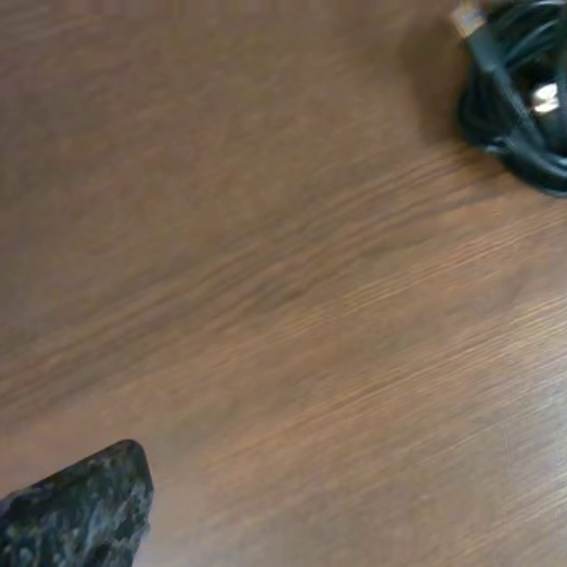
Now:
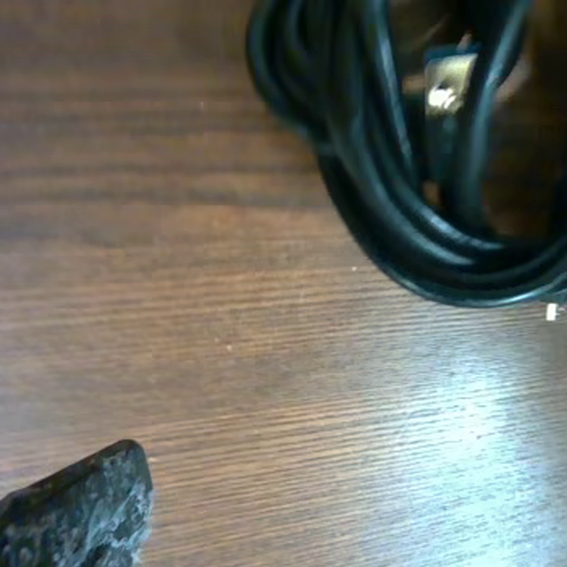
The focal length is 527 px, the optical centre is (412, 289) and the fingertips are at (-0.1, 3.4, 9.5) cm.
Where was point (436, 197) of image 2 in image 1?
[559, 152]
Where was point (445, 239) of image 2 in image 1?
out of view
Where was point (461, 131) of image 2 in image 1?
[559, 117]
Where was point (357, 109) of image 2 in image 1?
[511, 127]
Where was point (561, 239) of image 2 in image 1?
out of view
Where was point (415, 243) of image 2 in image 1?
[558, 174]
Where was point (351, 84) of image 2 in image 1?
[504, 116]
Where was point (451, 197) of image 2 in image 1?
[566, 148]
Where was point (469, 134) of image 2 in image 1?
[563, 116]
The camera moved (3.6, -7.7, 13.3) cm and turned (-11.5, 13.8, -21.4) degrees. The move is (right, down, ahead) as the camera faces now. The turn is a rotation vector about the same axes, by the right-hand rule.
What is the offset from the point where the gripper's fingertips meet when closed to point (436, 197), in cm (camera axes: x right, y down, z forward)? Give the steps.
Match in image 1: (559, 152)
Lens distortion: small
Corrected for the turn = (559, 152) rotated by (11.5, -13.8, 21.4) degrees = (496, 86)
Parallax in y = 86 - 197 = -111 px
Pixels from centre = 86 - 289 = -203 px
Depth = (focal length × move down - pixels from centre × move ahead) / parallax = (527 × (-7.7) - (-203) × 13.3) / (-111) = (-4057.9 - (-2699.9)) / (-111) = -1358 / (-111) = 12.2 cm
Right of the camera = (x - centre x) × depth / focal length = (436 - 412) × 12.2 / 527 = 0.6 cm
Down from the camera = (y - centre y) × depth / focal length = (197 - 289) × 12.2 / 527 = -2.1 cm
Offset = (right, down, depth) - fingertips = (0.6, -2.1, 12.2) - (-0.1, 3.4, 9.5) = (0.7, -5.5, 2.7) cm
Would closing now pinch that exact spot? no
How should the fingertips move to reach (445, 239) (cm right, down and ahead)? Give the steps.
Match in image 1: out of view, so can't triangulate
Depth ≈ 12.7 cm
Right of the camera = (x - centre x) × depth / focal length = (445 - 412) × 12.7 / 527 = 0.8 cm
Down from the camera = (y - centre y) × depth / focal length = (239 - 289) × 12.7 / 527 = -1.2 cm
Offset = (right, down, depth) - fingertips = (0.8, -1.2, 12.7) - (-0.1, 3.4, 9.5) = (0.9, -4.6, 3.2) cm
Would closing now pinch that exact spot? no
